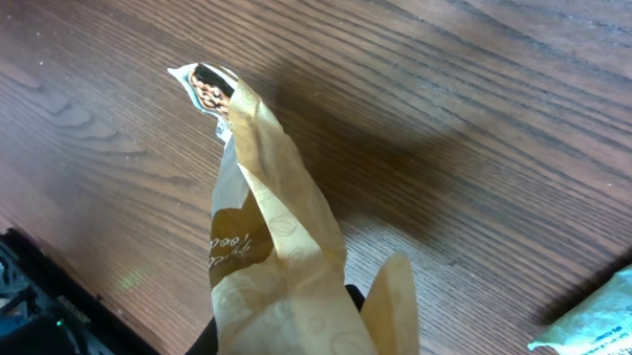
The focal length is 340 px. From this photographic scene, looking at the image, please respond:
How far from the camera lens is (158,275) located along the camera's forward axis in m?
0.298

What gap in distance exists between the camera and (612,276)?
15.2cm

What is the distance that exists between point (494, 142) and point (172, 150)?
20.9 cm

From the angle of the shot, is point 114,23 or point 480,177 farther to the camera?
point 114,23

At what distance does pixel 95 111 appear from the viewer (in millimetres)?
275

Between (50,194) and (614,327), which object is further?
(50,194)

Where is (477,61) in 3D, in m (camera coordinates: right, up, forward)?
(0.072, 0.052, 0.152)

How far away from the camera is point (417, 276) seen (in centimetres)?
19.2

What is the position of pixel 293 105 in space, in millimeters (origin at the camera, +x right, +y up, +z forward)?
(-13, 42, 196)

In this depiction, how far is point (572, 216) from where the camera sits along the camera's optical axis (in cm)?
15.3

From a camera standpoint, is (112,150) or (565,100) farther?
(112,150)

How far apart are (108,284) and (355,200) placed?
29.4cm

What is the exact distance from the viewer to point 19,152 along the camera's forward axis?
1.140 ft

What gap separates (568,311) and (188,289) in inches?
10.28

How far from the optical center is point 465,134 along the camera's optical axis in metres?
0.162

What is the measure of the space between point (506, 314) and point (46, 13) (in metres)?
0.389

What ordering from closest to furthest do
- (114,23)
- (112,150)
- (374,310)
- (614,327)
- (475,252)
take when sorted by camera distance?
(374,310) → (614,327) → (475,252) → (114,23) → (112,150)

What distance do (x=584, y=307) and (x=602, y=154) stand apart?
2.63 inches

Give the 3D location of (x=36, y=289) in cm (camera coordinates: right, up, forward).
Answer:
(-29.7, -11.9, 34.8)

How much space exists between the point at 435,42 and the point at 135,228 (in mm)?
276

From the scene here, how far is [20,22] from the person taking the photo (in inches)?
11.25

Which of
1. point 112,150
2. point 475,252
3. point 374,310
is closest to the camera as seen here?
point 374,310

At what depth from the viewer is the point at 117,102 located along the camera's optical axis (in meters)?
0.260
